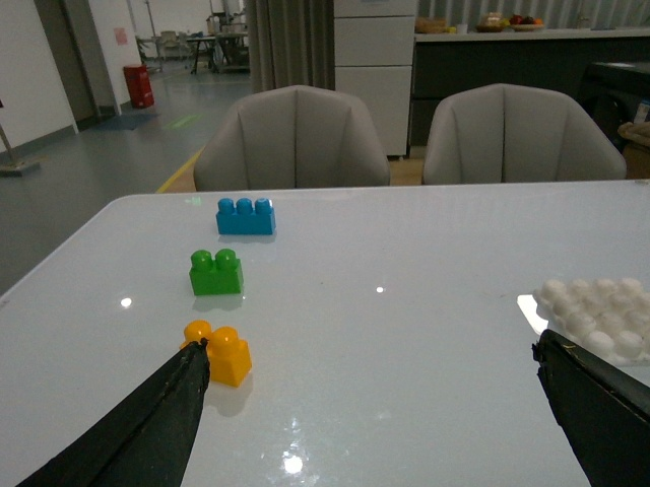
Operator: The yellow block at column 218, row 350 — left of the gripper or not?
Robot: yes
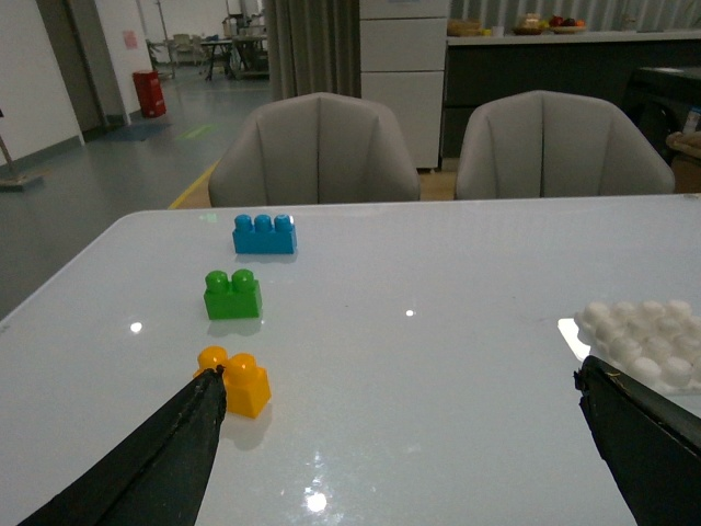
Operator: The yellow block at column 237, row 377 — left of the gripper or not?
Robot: yes
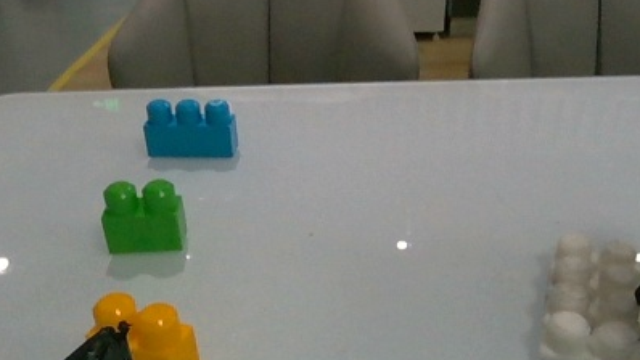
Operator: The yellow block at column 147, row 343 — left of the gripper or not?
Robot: yes
